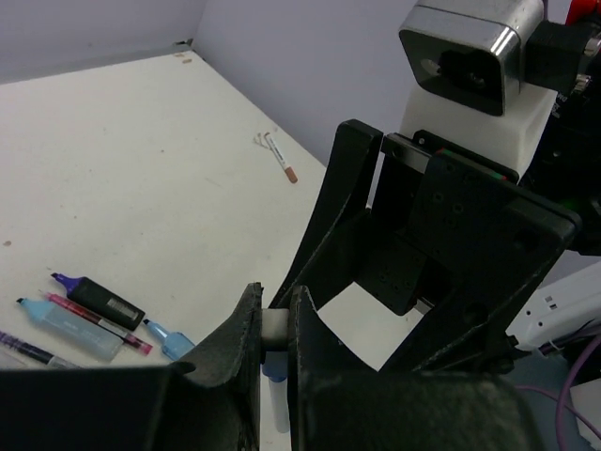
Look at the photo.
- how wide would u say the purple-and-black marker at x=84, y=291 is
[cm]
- 2.4 centimeters wide.
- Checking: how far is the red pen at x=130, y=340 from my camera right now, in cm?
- Maybe 37.0 centimeters.
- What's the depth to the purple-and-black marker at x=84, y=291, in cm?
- About 36.8 centimeters.
